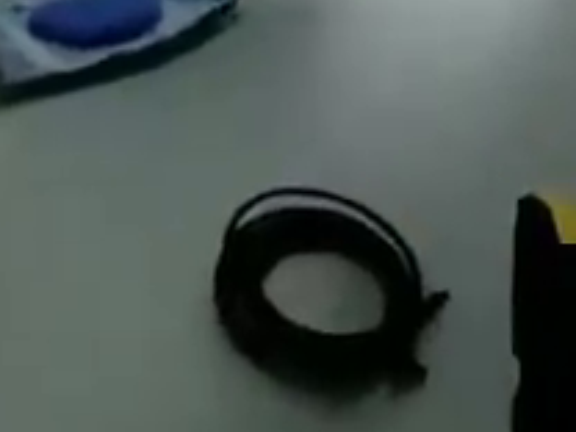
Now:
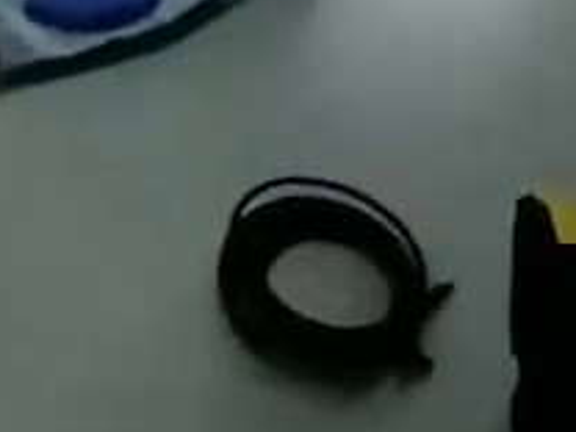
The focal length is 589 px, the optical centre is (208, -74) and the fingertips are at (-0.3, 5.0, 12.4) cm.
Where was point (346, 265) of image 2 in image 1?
[341, 274]
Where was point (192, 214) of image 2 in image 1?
[192, 226]
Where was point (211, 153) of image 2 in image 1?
[209, 166]
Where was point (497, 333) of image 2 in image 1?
[494, 339]
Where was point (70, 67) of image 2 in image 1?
[72, 83]
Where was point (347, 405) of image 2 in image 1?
[337, 413]
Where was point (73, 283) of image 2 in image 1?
[70, 290]
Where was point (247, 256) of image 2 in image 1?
[243, 266]
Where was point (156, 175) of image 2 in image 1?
[154, 187]
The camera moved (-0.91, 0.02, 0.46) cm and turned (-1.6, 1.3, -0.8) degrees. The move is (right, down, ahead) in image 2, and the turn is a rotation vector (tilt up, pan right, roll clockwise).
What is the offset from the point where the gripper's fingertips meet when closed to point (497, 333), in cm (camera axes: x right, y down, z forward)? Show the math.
Same point in image 1: (494, 339)
Lens distortion: large, but it mostly cancels out here
Without the rotation = (494, 339) rotated by (1.6, -1.3, 0.8) degrees = (467, 315)
Parallax in x = 467 − 497 = -30 px
Pixels from centre = 467 − 208 = 259 px
Depth = (focal length × move right − pixels from centre × move ahead) ÷ parallax = (589 × (-0.91) − 259 × 0.46) ÷ (-30) = (-535.99 − 119.14) ÷ (-30) = -655.13 ÷ (-30) = 21.8 cm
Right of the camera ≈ 14.7 cm
Down from the camera ≈ 20.7 cm
Offset = (right, down, depth) − fingertips = (14.7, 20.7, 21.8) − (-0.3, 5.0, 12.4) = (15.0, 15.7, 9.4) cm
Would closing now pinch that exact spot? no
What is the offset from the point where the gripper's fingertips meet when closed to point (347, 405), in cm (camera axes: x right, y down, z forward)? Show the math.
Same point in image 1: (337, 413)
Lens distortion: too large to triangulate
Depth ≈ 18.4 cm
Right of the camera ≈ 6.0 cm
Down from the camera ≈ 20.5 cm
Offset = (right, down, depth) − fingertips = (6.0, 20.5, 18.4) − (-0.3, 5.0, 12.4) = (6.3, 15.5, 6.0) cm
Would closing now pinch that exact spot? no
